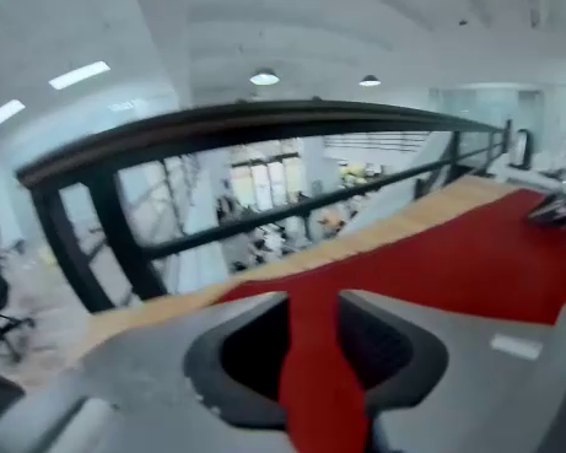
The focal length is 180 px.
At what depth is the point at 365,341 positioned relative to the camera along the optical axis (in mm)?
83

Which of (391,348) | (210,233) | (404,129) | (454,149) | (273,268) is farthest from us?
(454,149)

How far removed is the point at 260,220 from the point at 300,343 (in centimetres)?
28.3

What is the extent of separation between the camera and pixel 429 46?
241.8cm

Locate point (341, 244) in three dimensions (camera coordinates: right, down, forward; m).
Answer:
(0.104, 0.034, 0.320)

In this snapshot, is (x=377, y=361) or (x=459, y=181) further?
(x=459, y=181)

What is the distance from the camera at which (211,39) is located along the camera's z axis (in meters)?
2.73

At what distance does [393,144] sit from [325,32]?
151.65 inches

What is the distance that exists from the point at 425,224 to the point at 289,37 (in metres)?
5.03

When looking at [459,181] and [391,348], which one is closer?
[391,348]

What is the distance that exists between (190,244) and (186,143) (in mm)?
197

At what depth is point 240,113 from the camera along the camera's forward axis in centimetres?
28.8

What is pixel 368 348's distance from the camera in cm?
8.0

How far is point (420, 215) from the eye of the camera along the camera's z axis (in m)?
0.35

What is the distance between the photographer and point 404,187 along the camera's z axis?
303.0cm

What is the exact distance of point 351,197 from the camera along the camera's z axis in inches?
19.92

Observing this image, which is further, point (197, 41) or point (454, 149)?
point (197, 41)

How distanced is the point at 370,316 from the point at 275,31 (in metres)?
4.97

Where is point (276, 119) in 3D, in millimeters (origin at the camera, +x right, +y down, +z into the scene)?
(-16, -199, 314)

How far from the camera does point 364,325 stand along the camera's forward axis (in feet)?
0.28

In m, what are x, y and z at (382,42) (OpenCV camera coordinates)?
(2.424, -4.690, 2.924)

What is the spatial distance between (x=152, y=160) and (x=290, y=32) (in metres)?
4.84

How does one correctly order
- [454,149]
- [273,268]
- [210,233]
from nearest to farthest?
1. [273,268]
2. [210,233]
3. [454,149]
